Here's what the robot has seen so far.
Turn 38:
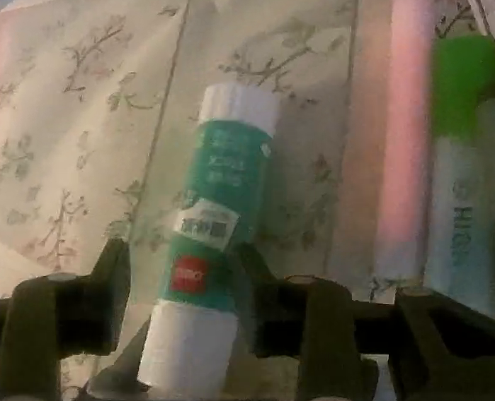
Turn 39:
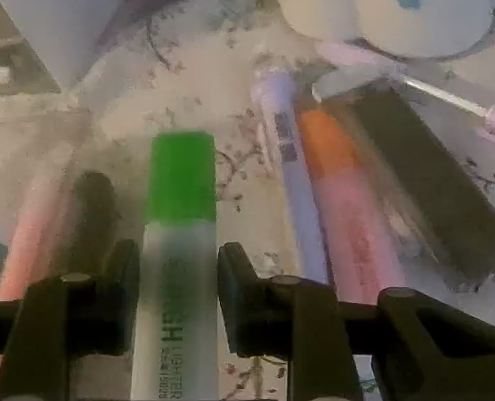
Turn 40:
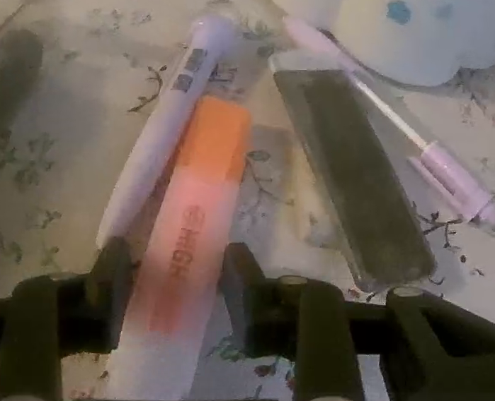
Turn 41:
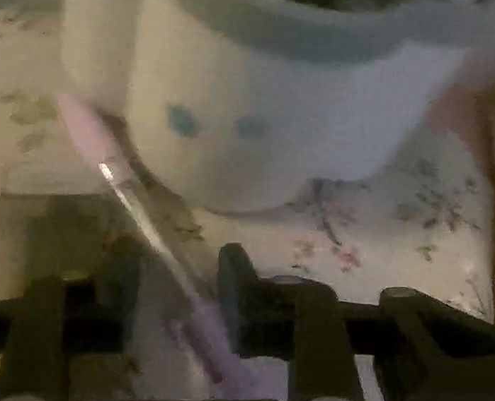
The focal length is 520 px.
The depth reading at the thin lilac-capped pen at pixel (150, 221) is 6.8 inches.
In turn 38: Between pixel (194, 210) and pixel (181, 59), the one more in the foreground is pixel (194, 210).
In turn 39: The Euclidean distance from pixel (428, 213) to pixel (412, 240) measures 0.5 inches.
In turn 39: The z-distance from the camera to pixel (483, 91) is 8.5 inches.
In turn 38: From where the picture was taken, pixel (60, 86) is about 11.1 inches away.
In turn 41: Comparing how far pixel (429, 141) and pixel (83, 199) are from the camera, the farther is pixel (429, 141).
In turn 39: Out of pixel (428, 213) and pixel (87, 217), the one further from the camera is pixel (87, 217).
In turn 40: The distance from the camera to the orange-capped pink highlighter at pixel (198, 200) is 6.1 inches.
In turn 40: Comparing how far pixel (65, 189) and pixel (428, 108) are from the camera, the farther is pixel (428, 108).
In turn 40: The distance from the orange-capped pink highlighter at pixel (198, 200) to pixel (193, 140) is 1.2 inches.
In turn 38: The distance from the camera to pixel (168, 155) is 8.9 inches.
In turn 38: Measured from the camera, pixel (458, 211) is 5.9 inches away.
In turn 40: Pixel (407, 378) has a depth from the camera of 2.9 inches.
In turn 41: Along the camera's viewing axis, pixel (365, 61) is 4.9 inches out.
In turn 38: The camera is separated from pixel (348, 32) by 8.0 inches.
